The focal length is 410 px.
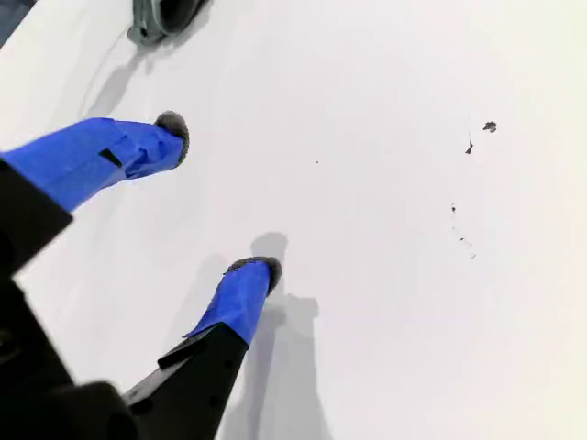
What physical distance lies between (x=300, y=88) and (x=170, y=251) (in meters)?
0.102

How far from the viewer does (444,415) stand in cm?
11.0

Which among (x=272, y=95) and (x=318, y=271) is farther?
(x=272, y=95)

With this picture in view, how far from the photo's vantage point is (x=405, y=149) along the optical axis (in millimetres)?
141

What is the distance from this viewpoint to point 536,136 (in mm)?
116

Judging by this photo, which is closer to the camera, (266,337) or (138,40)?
(266,337)

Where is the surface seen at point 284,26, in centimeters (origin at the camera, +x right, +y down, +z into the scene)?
(-0.6, -9.4, 20.2)

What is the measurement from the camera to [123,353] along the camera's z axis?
20.6 cm

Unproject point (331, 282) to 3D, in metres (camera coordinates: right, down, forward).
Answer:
(0.012, 0.022, 0.143)

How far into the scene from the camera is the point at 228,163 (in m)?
0.199

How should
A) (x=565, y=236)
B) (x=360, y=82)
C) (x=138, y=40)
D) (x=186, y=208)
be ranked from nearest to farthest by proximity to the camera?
(x=565, y=236), (x=360, y=82), (x=186, y=208), (x=138, y=40)

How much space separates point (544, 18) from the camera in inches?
4.88

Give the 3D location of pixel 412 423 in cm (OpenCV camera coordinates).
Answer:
(3.2, 5.6, 11.5)

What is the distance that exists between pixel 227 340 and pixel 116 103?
0.259 metres

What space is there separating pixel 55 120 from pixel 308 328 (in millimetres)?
344

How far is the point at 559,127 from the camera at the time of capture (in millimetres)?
113

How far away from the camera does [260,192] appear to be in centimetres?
18.0

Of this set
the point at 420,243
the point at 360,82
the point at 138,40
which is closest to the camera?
the point at 420,243

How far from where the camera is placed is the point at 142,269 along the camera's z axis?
0.718ft

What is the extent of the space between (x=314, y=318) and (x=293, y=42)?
0.128m

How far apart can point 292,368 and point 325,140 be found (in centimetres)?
8.7

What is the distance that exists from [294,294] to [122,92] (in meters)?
0.231
